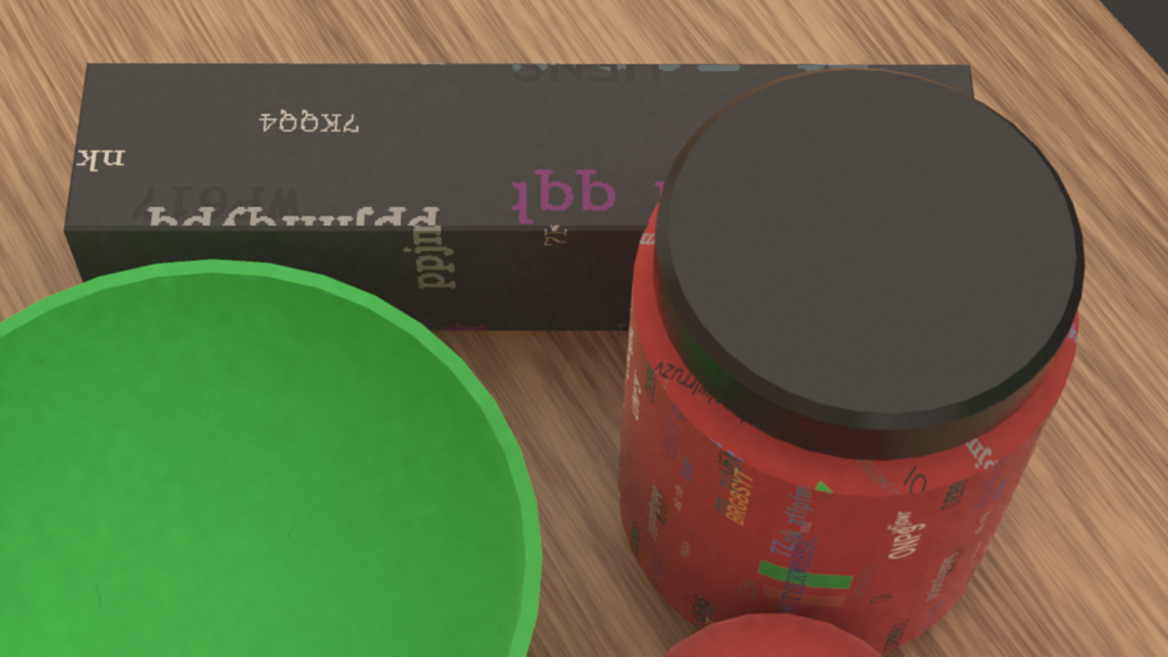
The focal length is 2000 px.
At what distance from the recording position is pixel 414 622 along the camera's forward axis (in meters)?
0.400

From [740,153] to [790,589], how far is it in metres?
0.084

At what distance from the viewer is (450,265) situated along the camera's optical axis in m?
0.419

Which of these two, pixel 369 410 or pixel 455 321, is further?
pixel 455 321

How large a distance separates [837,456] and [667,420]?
0.034 meters

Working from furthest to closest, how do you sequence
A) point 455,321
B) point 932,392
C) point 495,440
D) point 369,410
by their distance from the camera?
1. point 455,321
2. point 369,410
3. point 495,440
4. point 932,392

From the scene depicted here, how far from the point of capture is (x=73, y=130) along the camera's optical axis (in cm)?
46.9

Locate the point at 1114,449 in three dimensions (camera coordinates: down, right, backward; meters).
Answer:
(0.026, 0.115, -0.432)

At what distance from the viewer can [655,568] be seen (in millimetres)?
400

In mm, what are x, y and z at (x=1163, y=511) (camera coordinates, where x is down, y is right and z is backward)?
(39, 123, -425)

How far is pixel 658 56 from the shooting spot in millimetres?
483

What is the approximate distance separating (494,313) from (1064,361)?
138 mm

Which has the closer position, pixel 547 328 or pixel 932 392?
pixel 932 392

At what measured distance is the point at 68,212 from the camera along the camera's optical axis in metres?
0.407

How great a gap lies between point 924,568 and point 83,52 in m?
0.242

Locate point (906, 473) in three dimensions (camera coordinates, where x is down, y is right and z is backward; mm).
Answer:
(24, 53, -331)

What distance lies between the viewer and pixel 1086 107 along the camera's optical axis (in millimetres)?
478

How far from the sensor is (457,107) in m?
0.422

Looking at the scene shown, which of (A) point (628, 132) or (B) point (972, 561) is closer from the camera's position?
(B) point (972, 561)

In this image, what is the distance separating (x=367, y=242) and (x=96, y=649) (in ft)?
0.322

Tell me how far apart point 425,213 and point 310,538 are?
0.233 ft

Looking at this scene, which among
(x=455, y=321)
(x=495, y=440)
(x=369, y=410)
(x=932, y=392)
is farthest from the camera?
(x=455, y=321)

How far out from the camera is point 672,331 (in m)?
0.335
